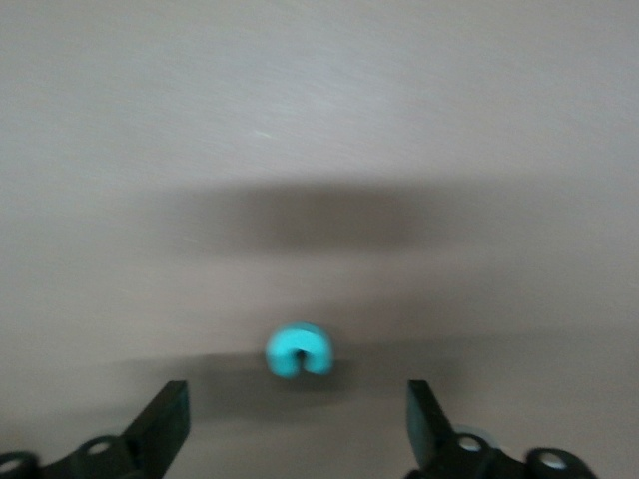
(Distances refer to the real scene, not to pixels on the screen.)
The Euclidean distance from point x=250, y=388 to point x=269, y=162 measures 10 cm.
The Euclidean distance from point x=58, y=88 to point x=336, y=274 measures 13 cm.
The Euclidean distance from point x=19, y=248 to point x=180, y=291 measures 7 cm.
